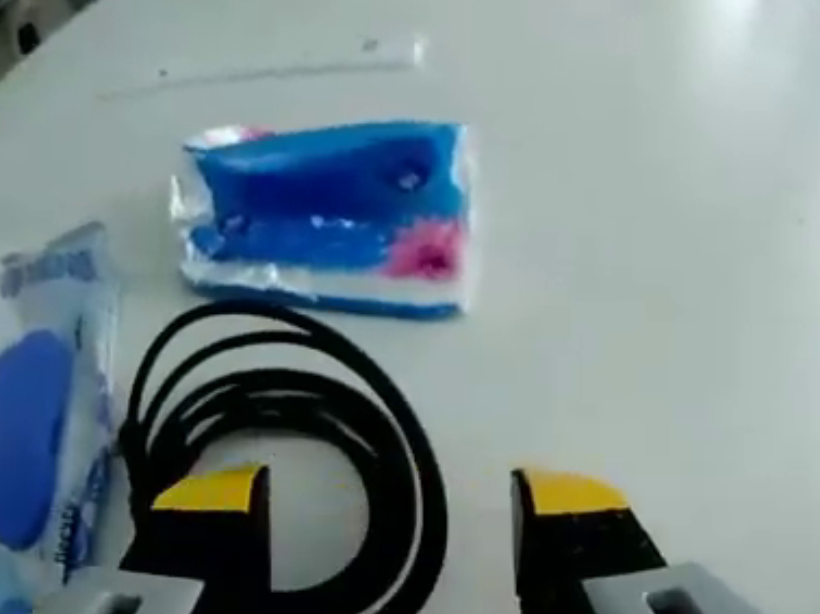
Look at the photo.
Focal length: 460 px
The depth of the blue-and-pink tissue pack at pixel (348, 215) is 20.0 centimetres.
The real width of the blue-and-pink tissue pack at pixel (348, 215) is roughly 7.4 centimetres.
